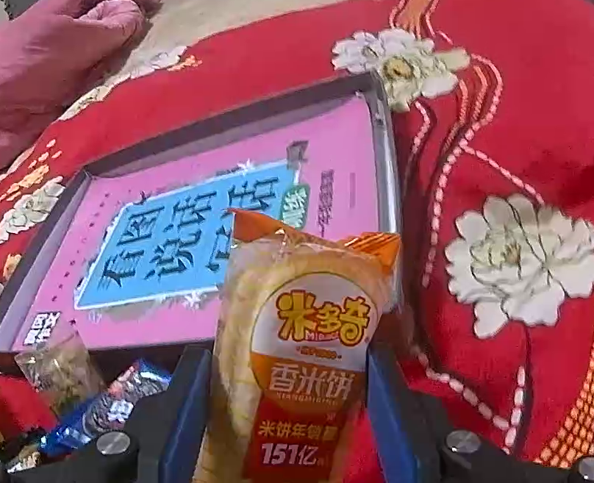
1. Find out if the point at (492, 86) is farther than 63cm from the camera
no
2. Assess if the point at (157, 223) is at a larger distance from the camera than the point at (583, 445).
yes
3. Guess how far the point at (533, 116) is from the lens. (Unit: cm) Number only.
25.6
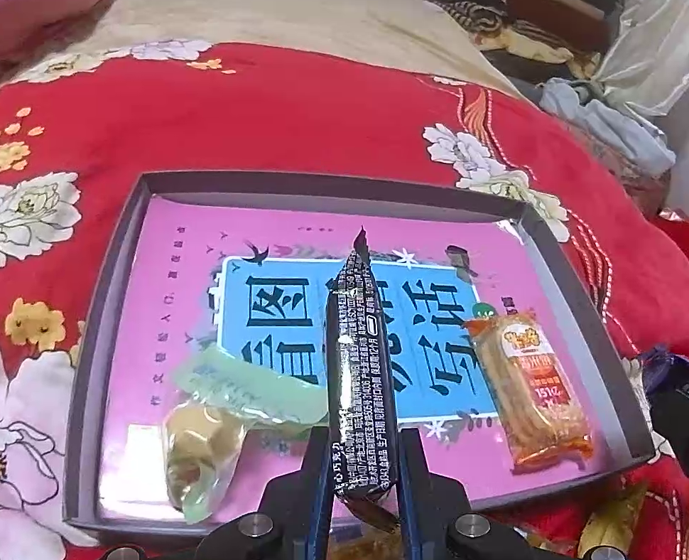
4. Find out if the point at (28, 251) is farther than 10cm from the camera
yes
5. Assess if the point at (162, 58) is at a larger distance from the camera than the point at (506, 48).
no
6. Guess how far the point at (201, 173) is from the lens. (Unit: cm) Number only.
28.7
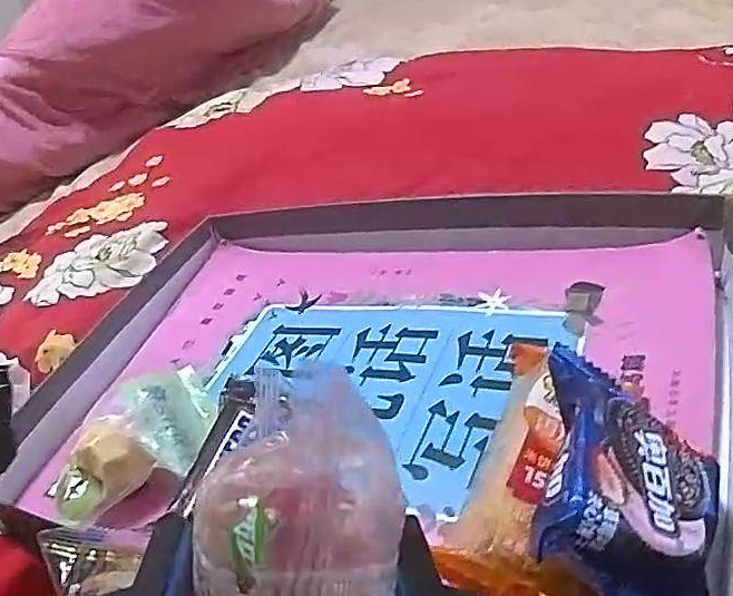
7. Find out if the point at (711, 104) is farther than 30cm from the camera
yes
8. Assess if the point at (578, 175) is at a larger distance from the camera than the point at (547, 9).
no
9. Guess how far the point at (140, 120) is from the lens. (Unit: cm) Number only.
86.0
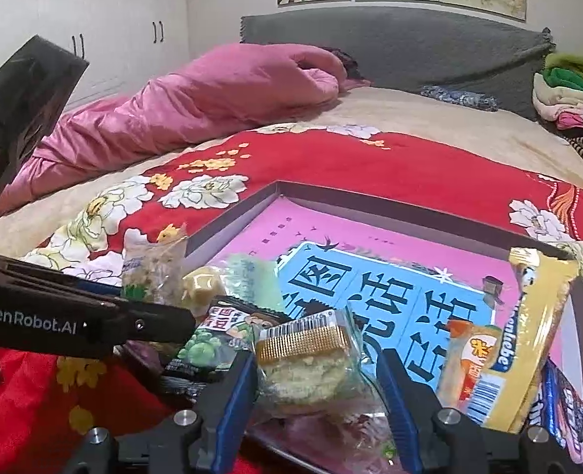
10. Find out if the point at (360, 169) is farther than 83cm from the camera
no
11. Assess if the point at (158, 221) is at a larger distance from the camera than the point at (550, 125).
no
12. Guess how far the point at (201, 175) is from the lens. (Unit: cm) Number only.
41.6
